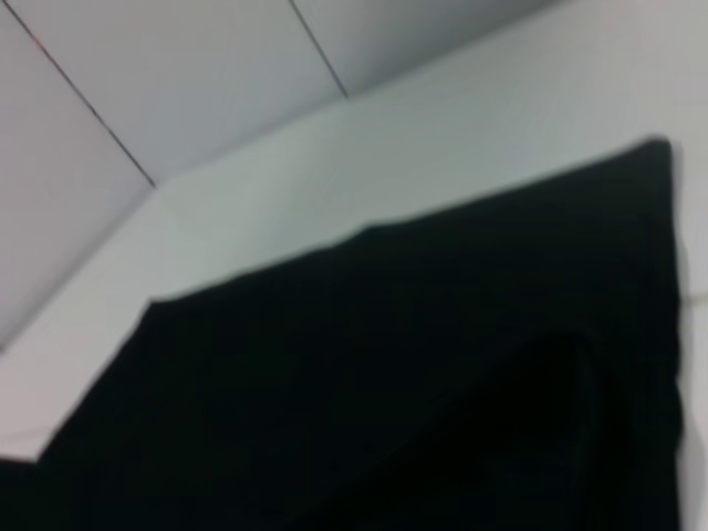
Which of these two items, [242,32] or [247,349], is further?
[242,32]

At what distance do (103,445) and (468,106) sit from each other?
1.588 feet

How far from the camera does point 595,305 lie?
372 mm

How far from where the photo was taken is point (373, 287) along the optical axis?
20.29 inches

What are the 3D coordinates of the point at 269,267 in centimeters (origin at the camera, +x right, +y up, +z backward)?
(-8.8, 0.1, -64.9)

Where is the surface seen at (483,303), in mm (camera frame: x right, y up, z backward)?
(79, -23, -427)

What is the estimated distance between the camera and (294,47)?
97.0 cm

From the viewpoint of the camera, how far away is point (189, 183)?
1.083 metres

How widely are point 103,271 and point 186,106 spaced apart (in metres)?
0.301

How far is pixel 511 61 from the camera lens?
0.760 meters

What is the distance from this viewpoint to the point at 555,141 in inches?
21.76

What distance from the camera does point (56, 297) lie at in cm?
96.4

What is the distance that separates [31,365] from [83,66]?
50.2 centimetres

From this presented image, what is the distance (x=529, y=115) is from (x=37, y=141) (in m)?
0.749

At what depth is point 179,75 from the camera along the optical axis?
1.034 meters

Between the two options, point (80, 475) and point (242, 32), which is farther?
point (242, 32)

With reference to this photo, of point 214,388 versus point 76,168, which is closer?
point 214,388

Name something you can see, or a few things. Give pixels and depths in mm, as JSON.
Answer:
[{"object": "black shirt", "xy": [420, 364], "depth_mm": 411}]
